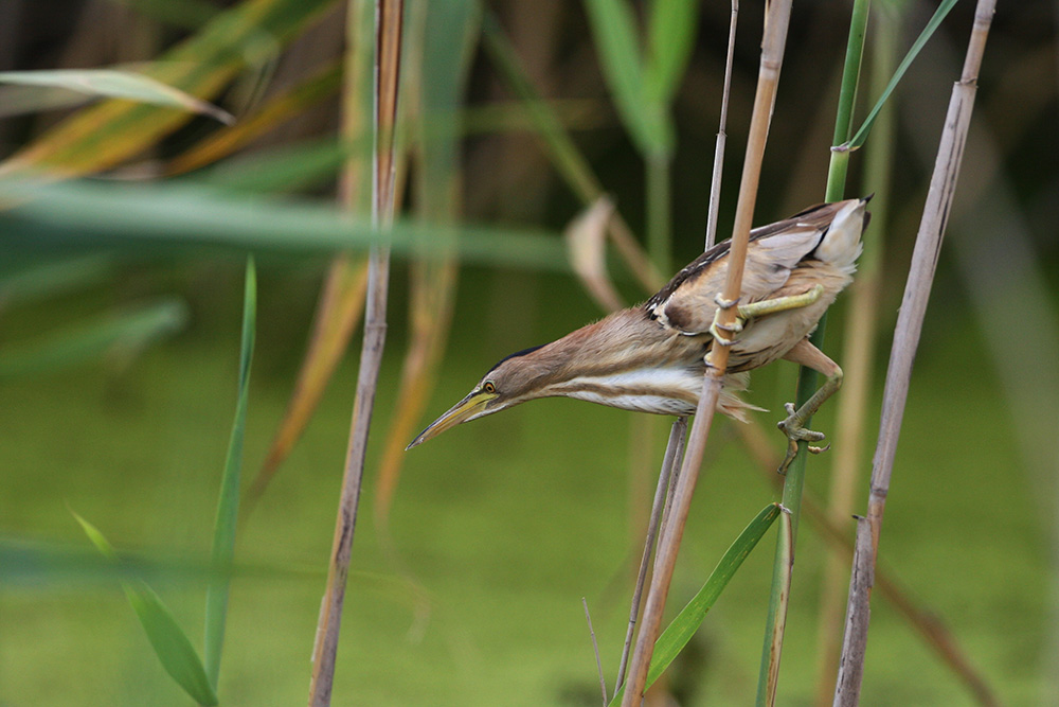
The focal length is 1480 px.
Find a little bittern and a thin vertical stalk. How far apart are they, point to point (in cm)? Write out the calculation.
Little bittern: pixel (687, 333), depth ≈ 96.5 cm
Thin vertical stalk: pixel (652, 532), depth ≈ 99.3 cm
Difference in the image plane ≈ 13.5 cm
Depth difference = 99.3 - 96.5 = 2.8 cm
Distance = sqrt(difference in the image plane^2 + depth difference^2) = sqrt(13.5^2 + 2.8^2) = 13.8 cm
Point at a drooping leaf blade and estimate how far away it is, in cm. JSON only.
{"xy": [229, 495], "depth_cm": 97.0}
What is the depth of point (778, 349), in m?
0.949
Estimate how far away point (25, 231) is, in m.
0.606
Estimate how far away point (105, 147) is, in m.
1.301
